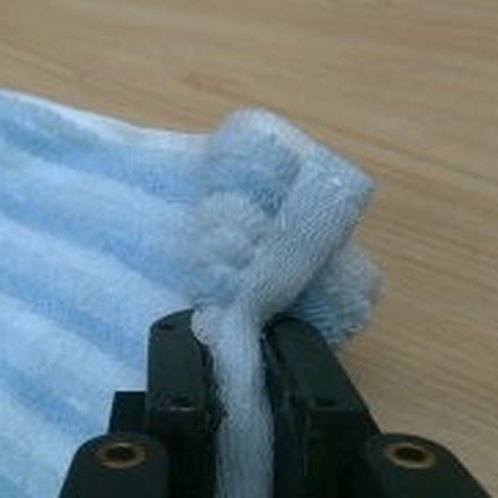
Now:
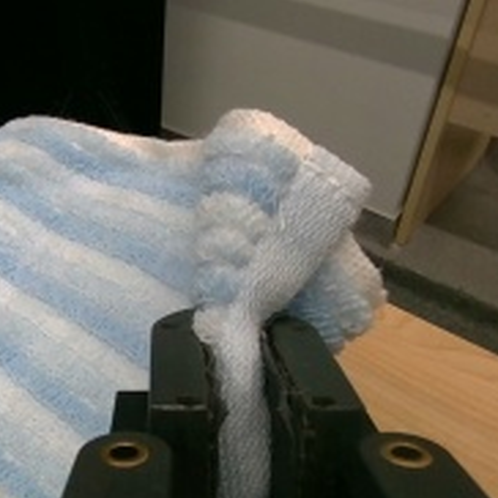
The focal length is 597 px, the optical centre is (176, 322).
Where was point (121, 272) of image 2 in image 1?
moved
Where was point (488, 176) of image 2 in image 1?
out of view
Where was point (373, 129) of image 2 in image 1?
out of view
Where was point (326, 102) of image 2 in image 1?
out of view
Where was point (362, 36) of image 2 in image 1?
out of view
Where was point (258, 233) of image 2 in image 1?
moved
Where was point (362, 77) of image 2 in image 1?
out of view
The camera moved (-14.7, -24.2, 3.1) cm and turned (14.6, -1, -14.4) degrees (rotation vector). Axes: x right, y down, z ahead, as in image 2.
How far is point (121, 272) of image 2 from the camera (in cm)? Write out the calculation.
Same point in image 1: it moved, so can't triangulate
Depth ~ 13.6 cm
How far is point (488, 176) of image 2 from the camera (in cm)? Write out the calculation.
Same point in image 1: out of view, so can't triangulate
Depth ~ 165.9 cm
